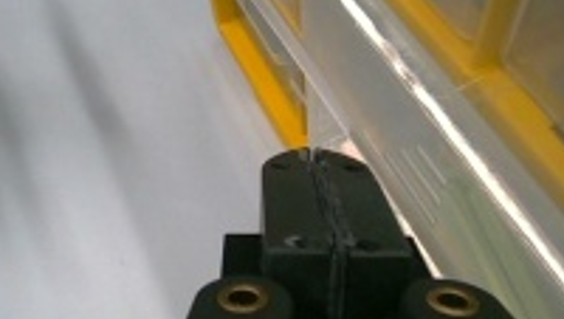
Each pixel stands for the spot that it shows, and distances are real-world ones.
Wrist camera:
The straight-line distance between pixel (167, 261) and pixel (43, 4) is 28 centimeters.
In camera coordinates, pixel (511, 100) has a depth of 19 centimeters.
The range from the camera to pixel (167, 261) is 40 centimeters.
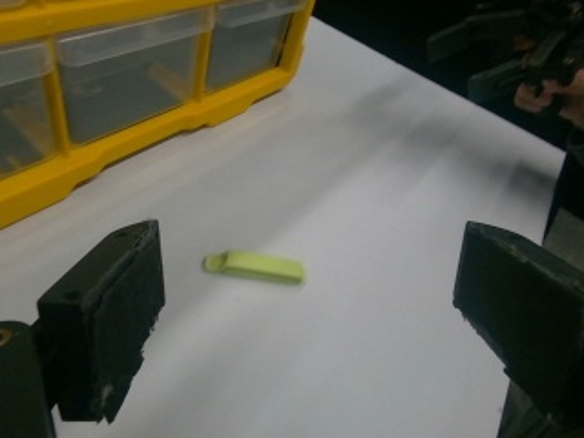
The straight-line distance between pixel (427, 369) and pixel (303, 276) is 10 centimeters.
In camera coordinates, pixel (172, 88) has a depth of 31 centimeters.
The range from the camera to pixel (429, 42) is 39 centimeters.
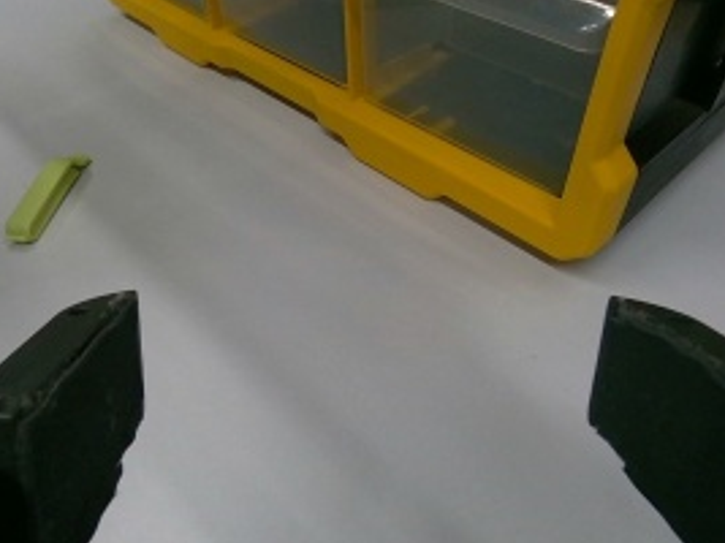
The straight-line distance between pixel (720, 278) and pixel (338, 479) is 17 centimeters.
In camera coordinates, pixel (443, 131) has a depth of 27 centimeters.
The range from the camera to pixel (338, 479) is 19 centimeters.
